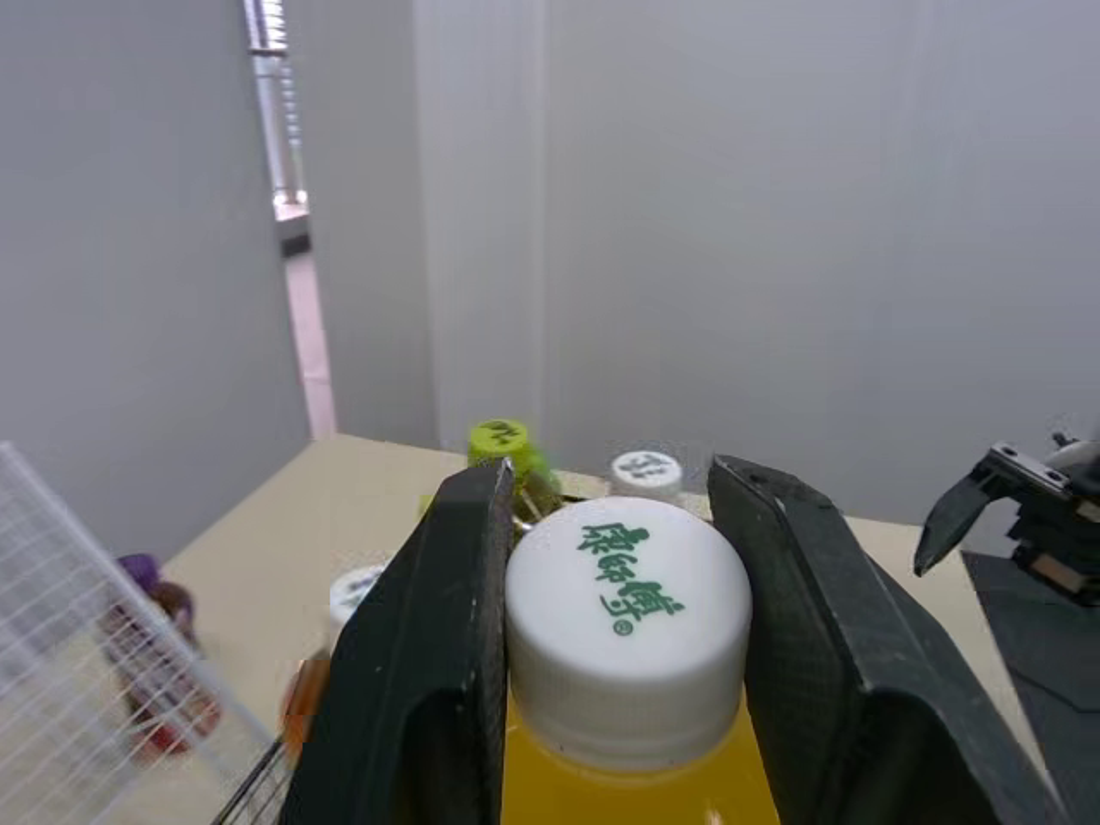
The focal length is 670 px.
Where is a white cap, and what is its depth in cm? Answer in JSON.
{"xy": [628, 600], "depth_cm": 7.8}
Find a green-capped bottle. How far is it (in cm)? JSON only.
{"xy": [502, 437], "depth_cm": 33.3}
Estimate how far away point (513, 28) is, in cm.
104.1
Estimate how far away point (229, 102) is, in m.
0.84
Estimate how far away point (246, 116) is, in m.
0.87
